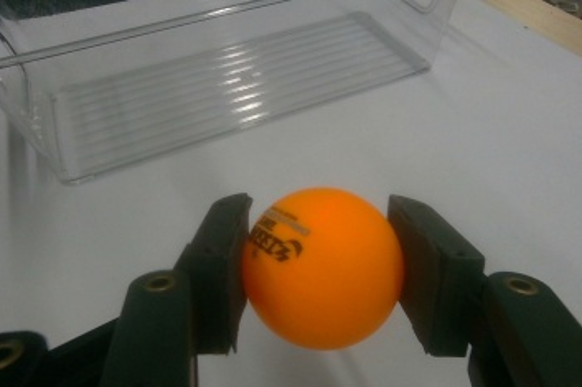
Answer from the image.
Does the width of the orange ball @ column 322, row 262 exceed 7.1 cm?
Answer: no
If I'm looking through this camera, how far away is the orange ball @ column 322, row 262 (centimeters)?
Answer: about 6.3 cm
